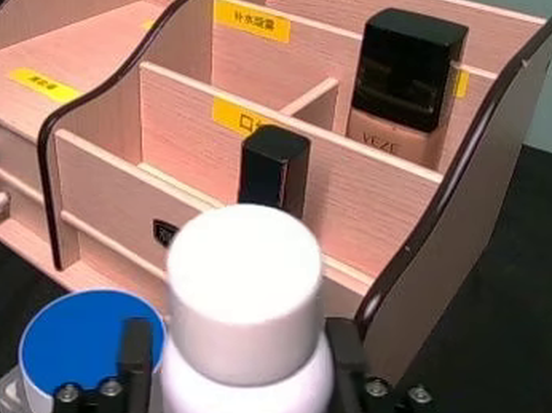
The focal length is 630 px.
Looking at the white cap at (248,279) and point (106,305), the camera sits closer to the white cap at (248,279).
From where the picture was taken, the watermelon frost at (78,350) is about 226 mm away.
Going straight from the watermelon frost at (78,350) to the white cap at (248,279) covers 119 mm.
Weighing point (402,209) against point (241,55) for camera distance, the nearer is point (402,209).
